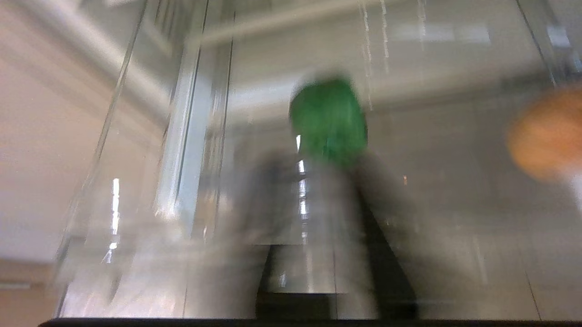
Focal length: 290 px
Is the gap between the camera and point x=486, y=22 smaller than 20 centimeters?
nope

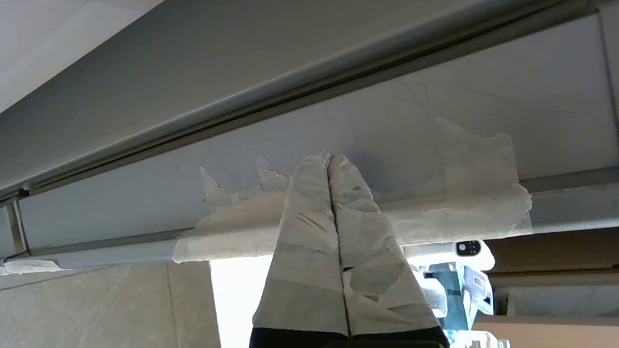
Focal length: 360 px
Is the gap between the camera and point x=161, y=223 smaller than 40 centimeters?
yep

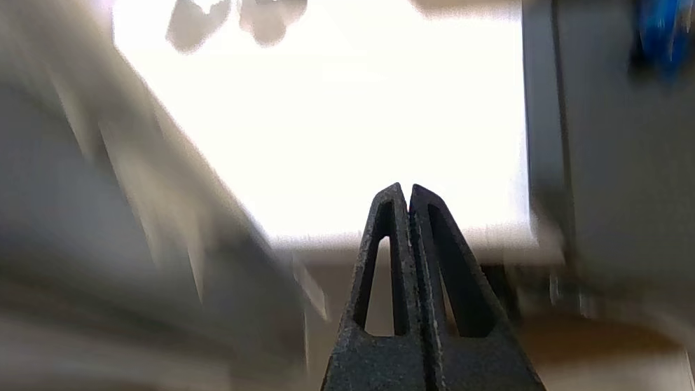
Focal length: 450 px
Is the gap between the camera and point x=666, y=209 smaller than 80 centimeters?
yep

